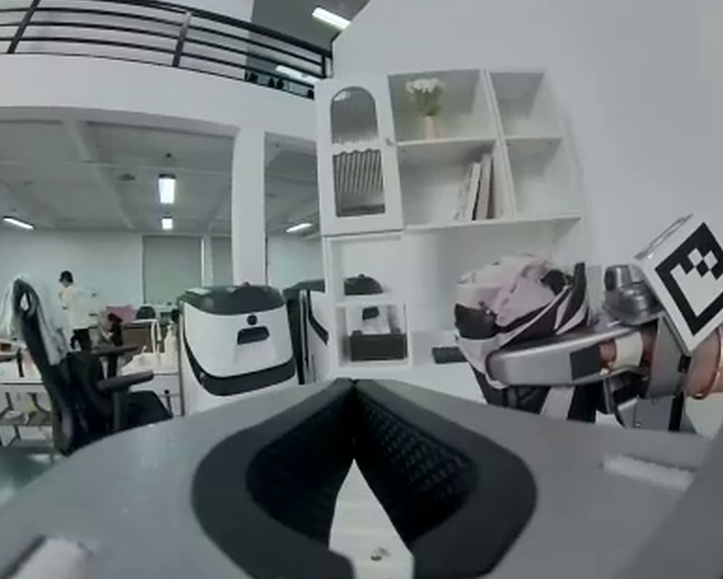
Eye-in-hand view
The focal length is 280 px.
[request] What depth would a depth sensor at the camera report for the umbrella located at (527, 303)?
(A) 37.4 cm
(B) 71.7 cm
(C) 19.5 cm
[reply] C
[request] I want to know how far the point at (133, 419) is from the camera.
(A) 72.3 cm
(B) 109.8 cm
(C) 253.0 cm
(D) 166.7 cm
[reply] B
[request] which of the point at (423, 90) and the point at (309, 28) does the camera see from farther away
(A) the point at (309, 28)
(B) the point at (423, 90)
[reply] A
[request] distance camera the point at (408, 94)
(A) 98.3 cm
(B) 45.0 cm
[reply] A
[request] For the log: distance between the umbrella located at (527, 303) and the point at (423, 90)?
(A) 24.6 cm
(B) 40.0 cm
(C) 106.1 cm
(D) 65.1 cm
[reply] C
